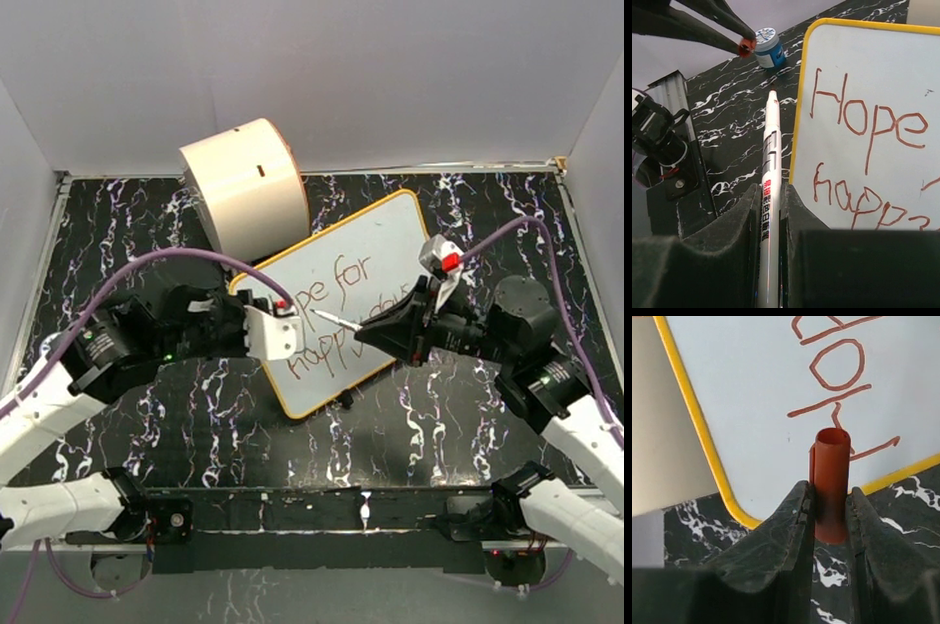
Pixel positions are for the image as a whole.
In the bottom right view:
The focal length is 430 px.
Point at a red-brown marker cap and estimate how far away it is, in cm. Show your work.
Position in the image: (830, 470)
Opposite edges: (811, 484), (848, 485)
Size in pixels = √((848 − 811)² + (485 − 484)²) = 37 px
Actual size ≈ 1.2 cm
Distance from the camera = focal length × actual size / size in pixels = 430 × 1.2 / 37 = 13.9 cm
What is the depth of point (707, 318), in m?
0.237
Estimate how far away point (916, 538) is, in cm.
43.2
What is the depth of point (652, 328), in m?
0.366
